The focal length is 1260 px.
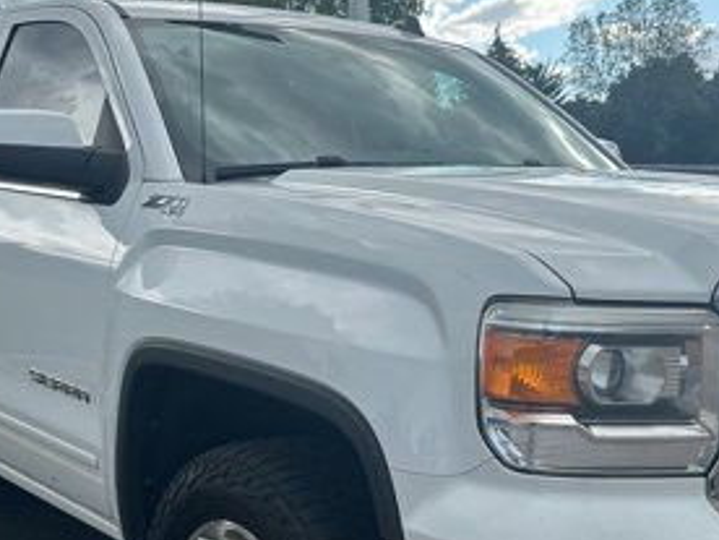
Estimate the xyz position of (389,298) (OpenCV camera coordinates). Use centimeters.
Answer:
(6, 6, 256)

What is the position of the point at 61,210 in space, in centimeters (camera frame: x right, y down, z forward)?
(-87, -17, 370)

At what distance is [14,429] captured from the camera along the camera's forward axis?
3993mm

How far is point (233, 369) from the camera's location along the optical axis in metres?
2.90

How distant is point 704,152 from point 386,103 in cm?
6154

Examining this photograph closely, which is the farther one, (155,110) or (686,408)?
(155,110)

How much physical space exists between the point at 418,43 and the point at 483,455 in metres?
2.63

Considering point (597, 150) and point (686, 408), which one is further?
point (597, 150)

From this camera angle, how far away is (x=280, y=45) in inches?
160

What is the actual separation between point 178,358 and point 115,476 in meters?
0.52

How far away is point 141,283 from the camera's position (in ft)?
10.7

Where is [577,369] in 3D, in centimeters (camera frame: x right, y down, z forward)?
(41, 19, 235)

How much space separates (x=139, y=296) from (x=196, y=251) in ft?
0.78

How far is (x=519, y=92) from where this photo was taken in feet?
15.6

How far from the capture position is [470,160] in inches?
156

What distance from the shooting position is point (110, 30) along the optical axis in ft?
12.6

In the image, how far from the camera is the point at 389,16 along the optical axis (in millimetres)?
59809

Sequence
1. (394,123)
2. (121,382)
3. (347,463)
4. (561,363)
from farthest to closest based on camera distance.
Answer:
(394,123) > (121,382) > (347,463) > (561,363)

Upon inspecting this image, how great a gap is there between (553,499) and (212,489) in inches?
35.0

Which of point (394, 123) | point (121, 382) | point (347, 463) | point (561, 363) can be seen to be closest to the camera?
point (561, 363)

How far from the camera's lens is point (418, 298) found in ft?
8.20

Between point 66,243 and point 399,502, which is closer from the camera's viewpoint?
point 399,502

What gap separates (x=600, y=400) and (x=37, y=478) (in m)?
2.23
